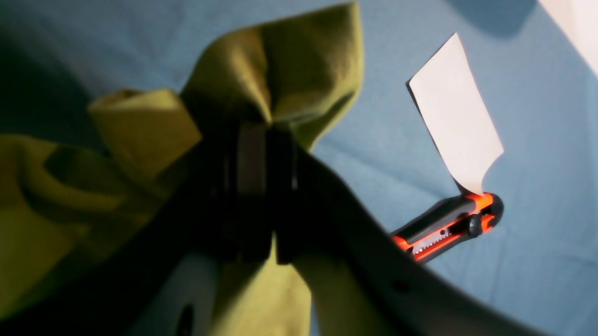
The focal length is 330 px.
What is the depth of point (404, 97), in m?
0.267
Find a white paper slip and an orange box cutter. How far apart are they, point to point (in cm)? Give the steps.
White paper slip: pixel (443, 87), depth ~ 28.8 cm
Orange box cutter: pixel (464, 215), depth ~ 29.1 cm
Difference across the image ~ 11.4 cm
Depth difference = 29.1 - 28.8 = 0.3 cm
Total distance = sqrt(difference across the image**2 + depth difference**2) = sqrt(11.4**2 + 0.3**2) = 11.4 cm
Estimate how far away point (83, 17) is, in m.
0.156
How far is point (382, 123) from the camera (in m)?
0.258
